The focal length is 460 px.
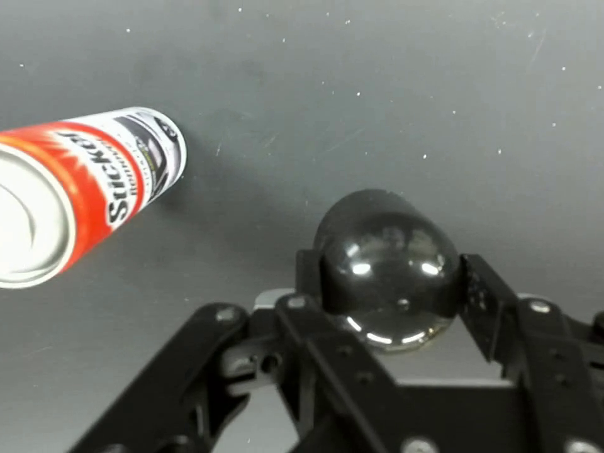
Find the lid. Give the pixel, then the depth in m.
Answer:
[386,251], 0.150 m

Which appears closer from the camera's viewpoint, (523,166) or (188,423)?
(188,423)

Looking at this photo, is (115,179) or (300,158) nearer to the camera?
(115,179)

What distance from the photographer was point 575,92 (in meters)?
0.273

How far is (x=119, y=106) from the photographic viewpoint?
0.924 ft

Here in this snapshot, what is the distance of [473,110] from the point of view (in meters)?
0.277

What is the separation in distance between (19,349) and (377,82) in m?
0.315

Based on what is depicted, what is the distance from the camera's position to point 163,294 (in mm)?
323

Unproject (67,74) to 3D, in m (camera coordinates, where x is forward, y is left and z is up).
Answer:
(0.276, 0.139, 0.090)

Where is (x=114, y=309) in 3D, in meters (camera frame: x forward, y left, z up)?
(0.328, 0.132, -0.059)

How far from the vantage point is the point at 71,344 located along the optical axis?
33.9 centimetres

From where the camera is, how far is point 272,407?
0.355 metres

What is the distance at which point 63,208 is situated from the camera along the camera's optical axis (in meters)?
0.155

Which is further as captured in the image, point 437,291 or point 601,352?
point 437,291

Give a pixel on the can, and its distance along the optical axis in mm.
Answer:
(85, 176), 166 mm

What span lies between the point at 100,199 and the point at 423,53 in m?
0.195

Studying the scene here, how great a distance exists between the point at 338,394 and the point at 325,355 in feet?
0.038

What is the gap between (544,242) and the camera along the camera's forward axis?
0.305 m

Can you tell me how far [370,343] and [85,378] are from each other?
0.278 m
